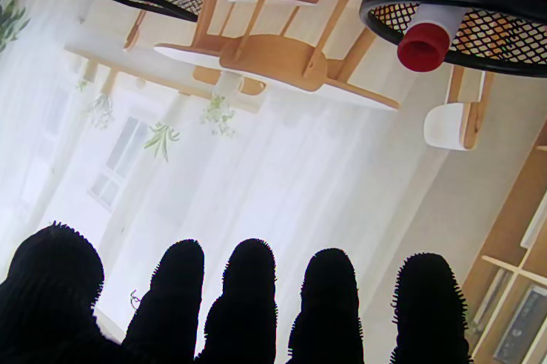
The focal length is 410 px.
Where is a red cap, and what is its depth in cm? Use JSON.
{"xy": [425, 43], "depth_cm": 12.5}
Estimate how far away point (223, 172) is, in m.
0.534
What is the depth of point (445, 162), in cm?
40.1
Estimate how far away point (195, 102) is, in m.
0.590
